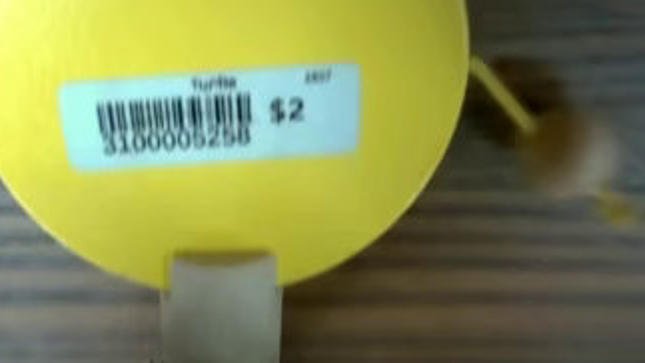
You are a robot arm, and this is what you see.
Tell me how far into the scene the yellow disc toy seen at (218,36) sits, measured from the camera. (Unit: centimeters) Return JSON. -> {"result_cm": 6.1}
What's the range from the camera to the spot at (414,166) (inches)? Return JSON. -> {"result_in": 2.8}
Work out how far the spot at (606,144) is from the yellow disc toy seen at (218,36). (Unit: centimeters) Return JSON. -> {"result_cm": 6.0}
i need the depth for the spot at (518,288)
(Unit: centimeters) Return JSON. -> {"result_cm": 11.0}
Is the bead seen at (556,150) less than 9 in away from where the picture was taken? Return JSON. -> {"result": true}
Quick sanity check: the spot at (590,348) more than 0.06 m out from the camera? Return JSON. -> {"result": true}
